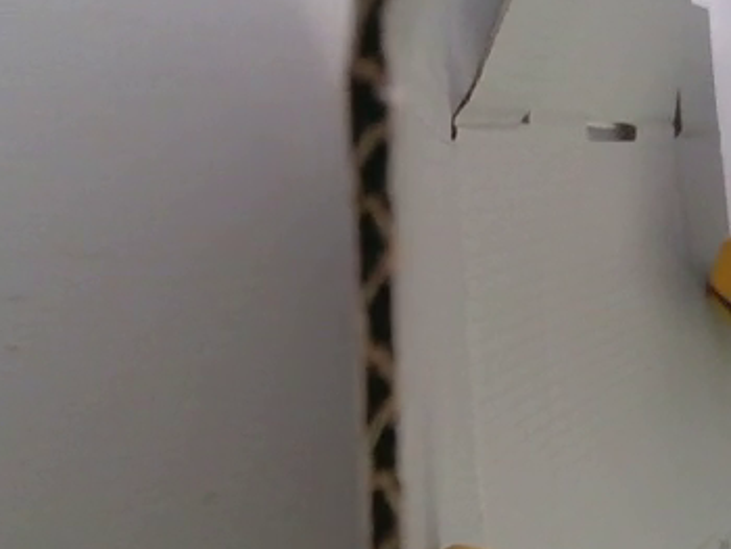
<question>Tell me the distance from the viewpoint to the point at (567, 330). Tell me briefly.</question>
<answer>Maybe 20.1 centimeters.</answer>
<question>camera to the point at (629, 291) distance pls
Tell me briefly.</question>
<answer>Its depth is about 23.0 centimeters.</answer>
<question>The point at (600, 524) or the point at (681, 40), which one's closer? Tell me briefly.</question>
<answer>The point at (600, 524) is in front.</answer>
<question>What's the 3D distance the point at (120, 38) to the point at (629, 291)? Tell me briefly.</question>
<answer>15.4 centimeters</answer>
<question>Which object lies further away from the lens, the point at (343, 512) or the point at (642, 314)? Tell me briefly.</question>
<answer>It would be the point at (642, 314).</answer>
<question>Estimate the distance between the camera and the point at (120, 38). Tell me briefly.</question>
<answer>13.7 centimeters or so.</answer>
